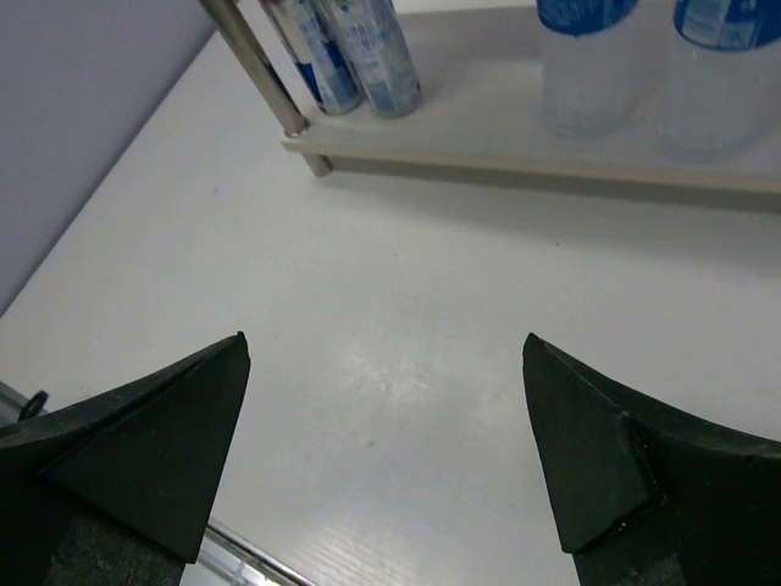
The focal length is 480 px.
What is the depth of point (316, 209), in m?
0.533
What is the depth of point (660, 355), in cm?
35.4
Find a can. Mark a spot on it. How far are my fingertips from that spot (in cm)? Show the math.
Where the fingertips would meet: at (383, 350), depth ≈ 14.9 cm
Can: at (367, 27), depth ≈ 38.3 cm
Ahead = object depth − fingertip depth = 38.3 − 14.9 = 23.4 cm
Right of the fingertips ≈ -2.1 cm
Down from the fingertips ≈ -23.0 cm
Total distance = √(ahead² + right² + down²) = √(23.4² + (-2.1)² + (-23.0)²) = 32.9 cm
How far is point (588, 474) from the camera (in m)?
0.095
